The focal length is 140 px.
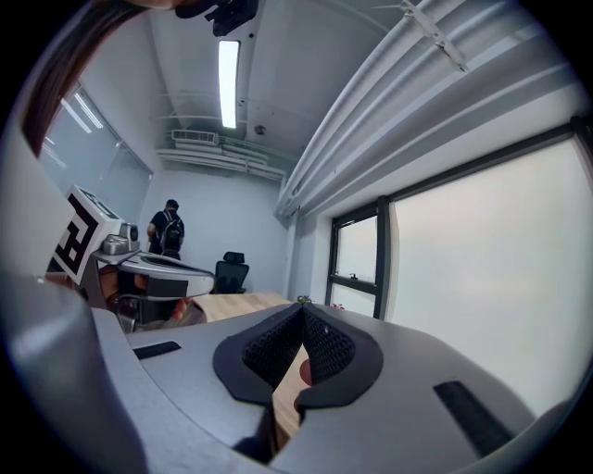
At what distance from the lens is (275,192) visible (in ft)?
10.162

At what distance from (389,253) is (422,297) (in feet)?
1.526

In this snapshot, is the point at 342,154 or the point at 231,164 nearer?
the point at 342,154

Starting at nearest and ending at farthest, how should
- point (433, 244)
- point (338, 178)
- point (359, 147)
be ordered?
point (433, 244) → point (359, 147) → point (338, 178)

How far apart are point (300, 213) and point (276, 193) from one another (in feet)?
2.760

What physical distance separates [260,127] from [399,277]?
2.700 metres

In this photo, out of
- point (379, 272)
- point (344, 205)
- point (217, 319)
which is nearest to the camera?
point (217, 319)

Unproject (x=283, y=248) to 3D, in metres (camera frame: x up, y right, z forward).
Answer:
(-0.280, -0.400, 2.989)

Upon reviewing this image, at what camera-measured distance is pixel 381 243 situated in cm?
118.3

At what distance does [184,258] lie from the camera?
2.238m

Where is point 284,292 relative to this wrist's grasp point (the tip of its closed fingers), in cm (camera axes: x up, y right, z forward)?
(-96.5, -31.0, 229.9)

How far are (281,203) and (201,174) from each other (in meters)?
2.034

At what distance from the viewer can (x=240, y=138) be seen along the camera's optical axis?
8.187 feet

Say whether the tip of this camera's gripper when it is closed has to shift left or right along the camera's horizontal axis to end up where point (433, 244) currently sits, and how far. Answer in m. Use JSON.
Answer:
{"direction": "right", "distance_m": 0.949}

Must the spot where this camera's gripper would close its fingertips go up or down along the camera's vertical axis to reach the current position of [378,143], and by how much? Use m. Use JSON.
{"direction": "up", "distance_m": 0.768}

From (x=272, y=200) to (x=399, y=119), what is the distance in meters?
2.735

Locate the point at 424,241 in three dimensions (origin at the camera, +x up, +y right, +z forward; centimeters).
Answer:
(-4.2, 92.7, 86.4)

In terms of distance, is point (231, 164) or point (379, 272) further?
point (231, 164)

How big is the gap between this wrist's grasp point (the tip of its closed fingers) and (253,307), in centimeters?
97.8

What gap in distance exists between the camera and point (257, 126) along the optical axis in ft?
6.017

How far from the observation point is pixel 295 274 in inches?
100.75

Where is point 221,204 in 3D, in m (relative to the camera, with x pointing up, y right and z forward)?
(0.657, -1.679, 2.645)

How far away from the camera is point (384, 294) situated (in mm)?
1069

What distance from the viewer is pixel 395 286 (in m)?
1.054

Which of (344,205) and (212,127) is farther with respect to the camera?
(212,127)

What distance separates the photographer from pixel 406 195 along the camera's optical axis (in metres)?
1.040

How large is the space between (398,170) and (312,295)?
1742mm
